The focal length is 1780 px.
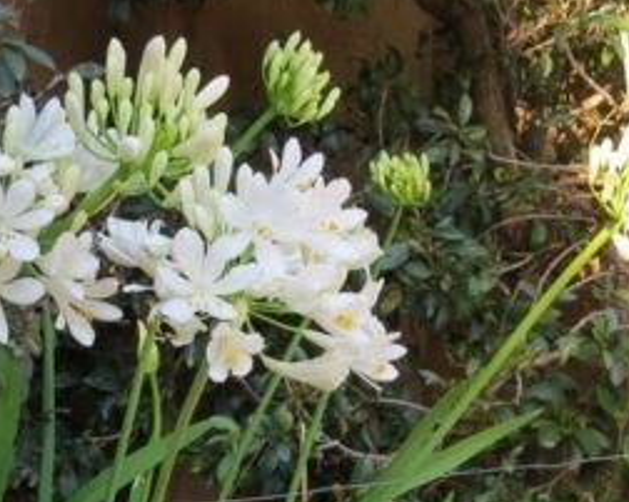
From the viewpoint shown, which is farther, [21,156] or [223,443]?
[223,443]

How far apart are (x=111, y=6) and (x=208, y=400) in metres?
0.79

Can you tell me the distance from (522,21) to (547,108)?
6.7 inches

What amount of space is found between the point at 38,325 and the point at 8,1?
1015 mm

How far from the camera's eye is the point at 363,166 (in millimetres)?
3215

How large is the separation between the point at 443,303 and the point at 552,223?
33 cm

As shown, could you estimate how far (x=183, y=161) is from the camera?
1.22m

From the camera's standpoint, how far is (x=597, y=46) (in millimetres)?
3389

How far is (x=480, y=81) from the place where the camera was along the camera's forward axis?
3344 millimetres

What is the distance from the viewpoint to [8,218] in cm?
114

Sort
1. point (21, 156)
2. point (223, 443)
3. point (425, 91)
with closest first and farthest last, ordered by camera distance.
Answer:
point (21, 156), point (223, 443), point (425, 91)

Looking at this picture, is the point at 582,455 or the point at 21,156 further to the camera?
the point at 582,455

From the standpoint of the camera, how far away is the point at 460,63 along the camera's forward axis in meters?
3.38

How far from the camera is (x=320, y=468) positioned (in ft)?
9.53

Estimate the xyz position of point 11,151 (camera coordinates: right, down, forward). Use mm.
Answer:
(-203, -67, 1191)

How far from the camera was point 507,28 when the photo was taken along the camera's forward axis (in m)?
3.31

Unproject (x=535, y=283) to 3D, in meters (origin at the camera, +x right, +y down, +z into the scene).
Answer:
(0.39, 0.06, 3.13)

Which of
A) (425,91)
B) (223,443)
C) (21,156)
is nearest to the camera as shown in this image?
(21,156)

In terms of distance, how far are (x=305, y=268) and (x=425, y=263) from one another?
1773 mm

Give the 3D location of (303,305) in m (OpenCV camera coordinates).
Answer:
(-0.01, 0.04, 1.22)

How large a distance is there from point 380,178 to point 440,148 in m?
1.31

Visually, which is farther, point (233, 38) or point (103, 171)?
point (233, 38)

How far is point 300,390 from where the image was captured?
2606 mm
